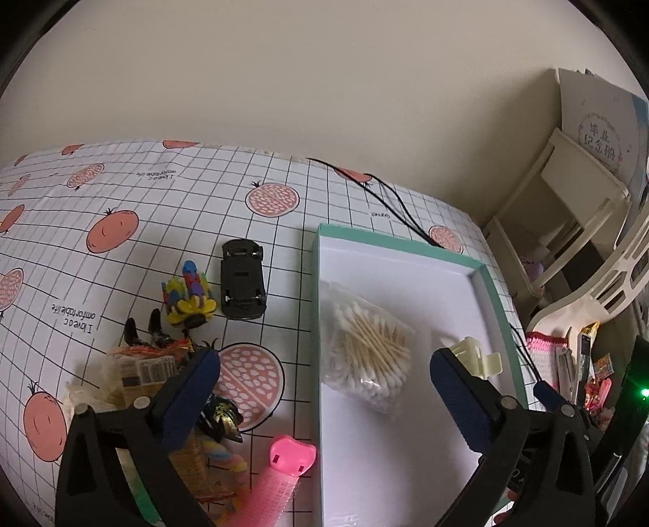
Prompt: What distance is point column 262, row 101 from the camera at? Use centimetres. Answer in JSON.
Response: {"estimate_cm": 31.0}

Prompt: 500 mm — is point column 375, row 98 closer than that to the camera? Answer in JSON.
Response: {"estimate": true}

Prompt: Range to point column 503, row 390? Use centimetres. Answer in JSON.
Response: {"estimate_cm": 20.8}

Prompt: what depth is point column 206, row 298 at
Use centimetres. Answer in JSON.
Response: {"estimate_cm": 15.9}

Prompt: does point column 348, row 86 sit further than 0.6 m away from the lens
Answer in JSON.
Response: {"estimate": false}

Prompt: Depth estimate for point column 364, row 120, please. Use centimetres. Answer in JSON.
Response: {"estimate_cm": 34.0}

